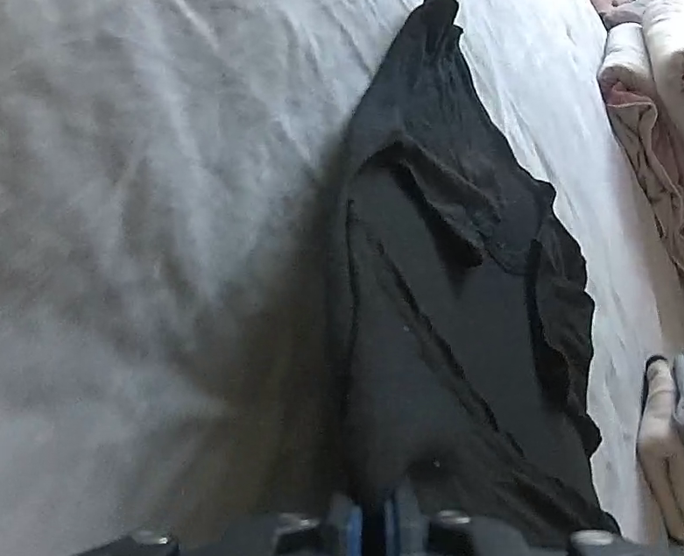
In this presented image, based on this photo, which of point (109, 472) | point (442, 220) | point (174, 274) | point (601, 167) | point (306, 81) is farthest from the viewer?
point (601, 167)

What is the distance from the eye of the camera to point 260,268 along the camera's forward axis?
25.9 centimetres

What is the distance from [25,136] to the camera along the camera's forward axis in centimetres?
18.4

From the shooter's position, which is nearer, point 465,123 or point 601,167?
point 465,123

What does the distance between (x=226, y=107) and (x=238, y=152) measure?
21mm

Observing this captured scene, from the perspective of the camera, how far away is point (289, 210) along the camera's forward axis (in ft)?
0.933

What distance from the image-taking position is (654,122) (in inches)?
41.14

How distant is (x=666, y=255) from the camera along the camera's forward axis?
3.649 ft

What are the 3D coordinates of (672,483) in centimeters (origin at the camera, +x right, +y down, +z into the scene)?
(37.6, 22.8, 65.1)

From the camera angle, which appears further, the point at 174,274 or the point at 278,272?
the point at 278,272

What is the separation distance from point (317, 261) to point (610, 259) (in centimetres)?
56.5

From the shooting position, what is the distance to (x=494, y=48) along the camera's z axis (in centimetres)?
61.2

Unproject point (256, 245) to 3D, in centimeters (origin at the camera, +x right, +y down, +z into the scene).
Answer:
(-3.4, -1.3, 26.1)

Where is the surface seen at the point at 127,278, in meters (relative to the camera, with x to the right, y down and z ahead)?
(-0.070, -0.001, 0.205)

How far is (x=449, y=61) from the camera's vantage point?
1.521ft

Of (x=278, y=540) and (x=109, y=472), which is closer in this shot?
(x=278, y=540)

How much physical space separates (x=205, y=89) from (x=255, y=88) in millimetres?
33

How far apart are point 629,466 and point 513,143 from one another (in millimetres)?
344

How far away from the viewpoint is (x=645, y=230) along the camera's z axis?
100.0cm

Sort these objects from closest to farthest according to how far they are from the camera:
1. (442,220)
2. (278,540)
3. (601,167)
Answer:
(278,540) < (442,220) < (601,167)

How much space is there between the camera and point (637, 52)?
112.1 cm

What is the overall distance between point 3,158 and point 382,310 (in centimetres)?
17.0

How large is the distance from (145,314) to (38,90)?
0.270 feet
